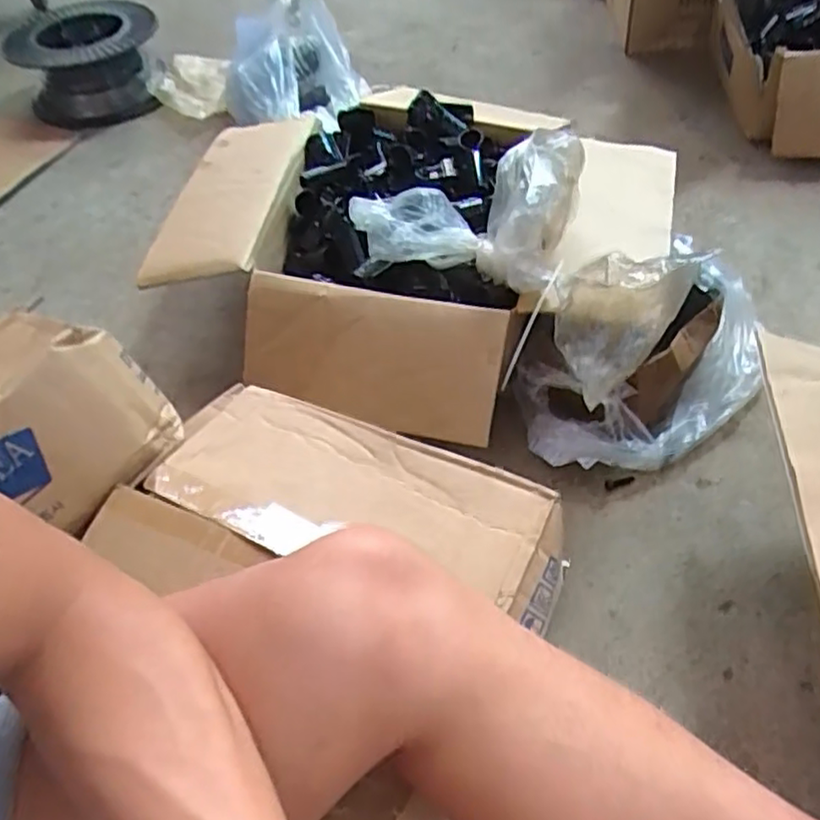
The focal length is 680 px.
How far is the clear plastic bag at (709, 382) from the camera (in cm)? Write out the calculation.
Opposite edges: (531, 452), (750, 294)
True span ≈ 25.9 cm
Span in the image = √((750 − 531)² + (452 − 294)²) = 270 px
Depth = focal length × true span ÷ span in the image = 680 × 25.9 ÷ 270 = 65.2 cm
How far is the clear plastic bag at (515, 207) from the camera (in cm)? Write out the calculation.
Opposite edges: (348, 207), (575, 207)
True span ≈ 22.3 cm
Span in the image = 575 − 348 = 227 px
Depth = focal length × true span ÷ span in the image = 680 × 22.3 ÷ 227 = 66.8 cm
